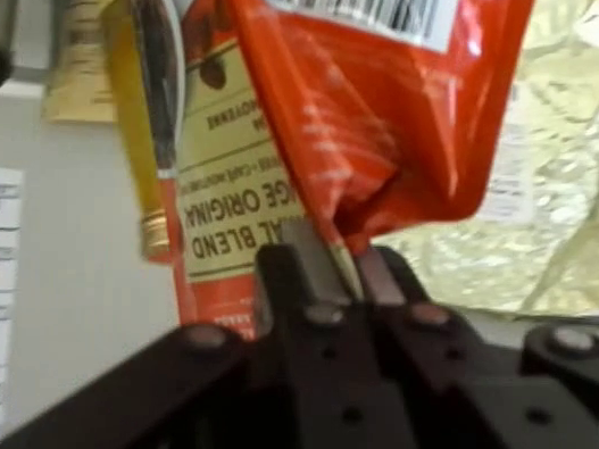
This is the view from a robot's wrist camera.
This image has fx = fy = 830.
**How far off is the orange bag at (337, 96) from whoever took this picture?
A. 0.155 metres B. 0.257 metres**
A

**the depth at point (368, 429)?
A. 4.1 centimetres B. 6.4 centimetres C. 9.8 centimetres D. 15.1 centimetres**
C

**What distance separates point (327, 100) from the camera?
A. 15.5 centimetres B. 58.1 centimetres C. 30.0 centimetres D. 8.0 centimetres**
A

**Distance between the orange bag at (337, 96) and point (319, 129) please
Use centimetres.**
0.7 centimetres

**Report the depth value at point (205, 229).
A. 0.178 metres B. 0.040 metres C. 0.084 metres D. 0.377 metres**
A

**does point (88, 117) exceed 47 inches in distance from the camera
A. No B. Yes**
A

